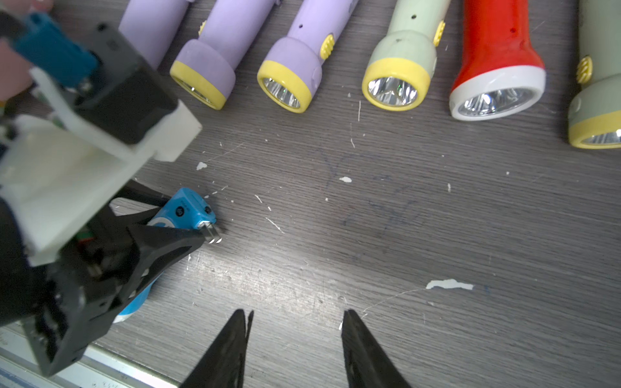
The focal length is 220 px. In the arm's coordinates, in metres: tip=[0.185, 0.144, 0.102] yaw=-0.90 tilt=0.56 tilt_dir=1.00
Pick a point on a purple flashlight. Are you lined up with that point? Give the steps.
Purple flashlight: pixel (210, 57)
Where the gripper would land: (321, 266)
Error right in the picture ~ -0.081 m
Error up in the picture ~ 0.154 m
Picture right, in the arm's axes = (cos(yaw), sin(yaw)) = (cos(-0.90), sin(-0.90)) = (0.622, -0.783)
Picture up, in the arm's axes = (-sin(yaw), cos(yaw)) = (0.783, 0.622)
Move = error right * picture right + error up * picture up = -0.081 * (0.622, -0.783) + 0.154 * (0.783, 0.622) = (0.070, 0.159) m
Target = tip + move = (0.185, 0.144) + (0.070, 0.159) = (0.255, 0.303) m
Distance to move = sqrt(0.070**2 + 0.159**2) = 0.174 m
Lined up (within 0.02 m)? 0.174 >= 0.02, so no
